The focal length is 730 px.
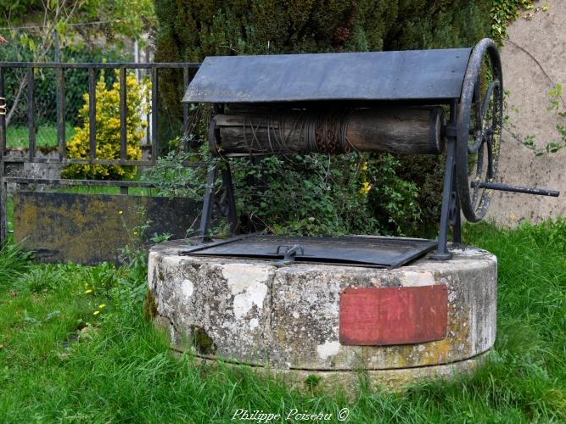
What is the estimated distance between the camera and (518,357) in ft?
12.2

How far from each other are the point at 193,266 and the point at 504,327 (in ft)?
5.90

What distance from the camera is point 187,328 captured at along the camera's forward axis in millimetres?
3540

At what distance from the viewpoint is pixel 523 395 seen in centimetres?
335

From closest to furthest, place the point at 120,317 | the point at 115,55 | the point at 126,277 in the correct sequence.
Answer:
the point at 120,317
the point at 126,277
the point at 115,55

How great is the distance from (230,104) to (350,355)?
5.71 ft

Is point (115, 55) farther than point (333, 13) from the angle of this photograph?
Yes

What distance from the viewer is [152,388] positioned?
329 centimetres

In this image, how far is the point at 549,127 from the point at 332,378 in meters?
4.01

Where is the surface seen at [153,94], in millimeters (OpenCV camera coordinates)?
(-909, -823, 5150)

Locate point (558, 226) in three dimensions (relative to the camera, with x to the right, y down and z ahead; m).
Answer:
(2.29, 0.12, 6.07)

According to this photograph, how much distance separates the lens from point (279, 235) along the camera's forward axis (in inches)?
179

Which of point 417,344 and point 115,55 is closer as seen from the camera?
point 417,344

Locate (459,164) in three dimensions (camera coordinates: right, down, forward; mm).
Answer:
(840, -224, 3482)

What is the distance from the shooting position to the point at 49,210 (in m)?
5.32

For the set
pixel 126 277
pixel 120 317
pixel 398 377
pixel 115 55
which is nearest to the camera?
pixel 398 377

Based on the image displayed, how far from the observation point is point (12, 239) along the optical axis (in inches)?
220

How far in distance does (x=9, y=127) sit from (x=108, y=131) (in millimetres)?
1309

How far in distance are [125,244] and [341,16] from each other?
220 centimetres

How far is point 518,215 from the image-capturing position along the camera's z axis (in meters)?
6.45

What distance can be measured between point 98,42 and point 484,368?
553 inches

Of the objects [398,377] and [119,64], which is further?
[119,64]

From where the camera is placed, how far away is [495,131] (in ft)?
13.9
